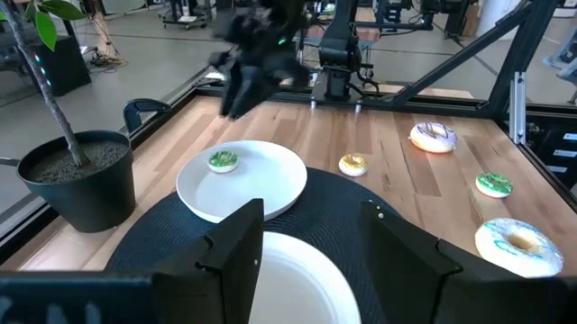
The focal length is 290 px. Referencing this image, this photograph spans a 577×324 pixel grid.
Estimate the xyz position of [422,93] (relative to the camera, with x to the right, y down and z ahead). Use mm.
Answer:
(357, -195, 789)

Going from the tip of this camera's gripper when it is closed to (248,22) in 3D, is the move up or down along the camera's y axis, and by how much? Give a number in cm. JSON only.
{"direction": "up", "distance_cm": 20.9}

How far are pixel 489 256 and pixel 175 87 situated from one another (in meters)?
3.17

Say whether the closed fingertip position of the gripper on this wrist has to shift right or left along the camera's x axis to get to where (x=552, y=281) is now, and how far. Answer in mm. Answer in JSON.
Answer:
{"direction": "right", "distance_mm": 25}

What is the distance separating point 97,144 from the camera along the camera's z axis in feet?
1.31

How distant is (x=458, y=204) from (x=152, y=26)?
239.12 inches

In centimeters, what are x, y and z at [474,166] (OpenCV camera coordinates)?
(33.2, 0.2, 52.3)

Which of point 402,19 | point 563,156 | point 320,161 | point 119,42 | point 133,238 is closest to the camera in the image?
point 133,238

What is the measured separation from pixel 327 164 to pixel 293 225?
0.16 metres

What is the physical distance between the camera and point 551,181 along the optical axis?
0.49m

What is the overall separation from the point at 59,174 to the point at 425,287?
1.354 ft

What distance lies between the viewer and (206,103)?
29.32 inches

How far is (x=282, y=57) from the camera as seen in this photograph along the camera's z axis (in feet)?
1.24

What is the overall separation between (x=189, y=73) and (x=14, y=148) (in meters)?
1.79

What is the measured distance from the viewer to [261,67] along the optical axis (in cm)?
39.9

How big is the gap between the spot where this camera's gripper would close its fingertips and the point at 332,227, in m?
0.29

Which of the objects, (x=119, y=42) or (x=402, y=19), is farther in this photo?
(x=119, y=42)

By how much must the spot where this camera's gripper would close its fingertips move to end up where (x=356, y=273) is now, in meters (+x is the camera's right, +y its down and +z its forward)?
(0.065, 0.105, 0.223)

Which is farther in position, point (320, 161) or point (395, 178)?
point (320, 161)

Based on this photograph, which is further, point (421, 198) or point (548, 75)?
point (548, 75)

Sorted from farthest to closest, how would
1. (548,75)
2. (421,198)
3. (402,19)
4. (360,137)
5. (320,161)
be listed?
(548,75) → (402,19) → (360,137) → (320,161) → (421,198)

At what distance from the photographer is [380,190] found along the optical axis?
1.516ft

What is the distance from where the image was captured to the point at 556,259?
1.054 ft

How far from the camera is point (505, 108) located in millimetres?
663

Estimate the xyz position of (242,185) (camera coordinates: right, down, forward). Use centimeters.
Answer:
(-7.4, 3.3, 45.4)

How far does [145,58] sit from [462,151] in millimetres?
4301

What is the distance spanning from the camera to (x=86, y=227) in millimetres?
369
